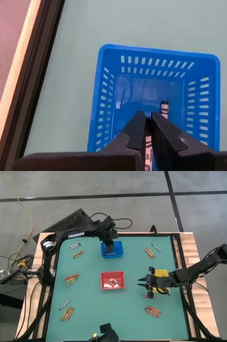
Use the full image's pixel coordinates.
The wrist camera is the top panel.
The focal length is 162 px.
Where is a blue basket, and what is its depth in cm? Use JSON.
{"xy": [105, 100], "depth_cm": 17.2}
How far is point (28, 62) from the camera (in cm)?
18.9
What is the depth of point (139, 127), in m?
0.079
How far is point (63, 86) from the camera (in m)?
0.202
